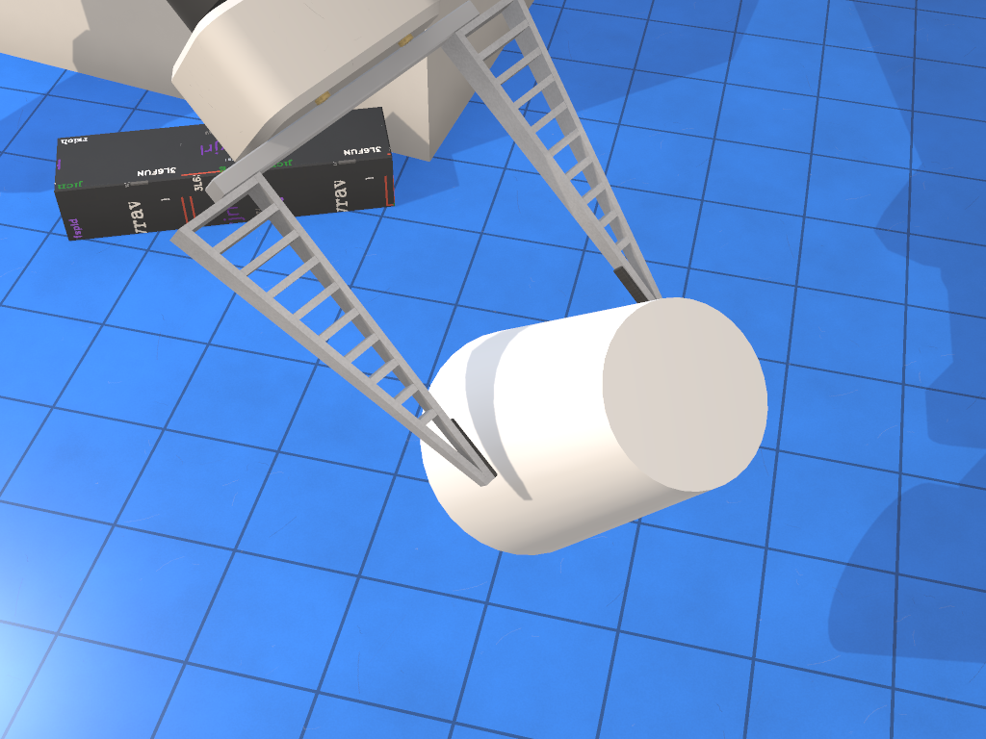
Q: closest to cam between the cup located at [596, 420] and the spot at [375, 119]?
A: cup located at [596, 420]
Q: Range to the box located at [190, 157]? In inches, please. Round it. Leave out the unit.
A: 29
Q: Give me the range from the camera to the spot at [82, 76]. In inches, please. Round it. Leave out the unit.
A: 33
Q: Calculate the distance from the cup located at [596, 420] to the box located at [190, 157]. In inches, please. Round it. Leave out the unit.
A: 17
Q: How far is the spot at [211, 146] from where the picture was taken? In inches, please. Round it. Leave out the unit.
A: 29
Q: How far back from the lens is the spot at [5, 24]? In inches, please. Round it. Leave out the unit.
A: 33
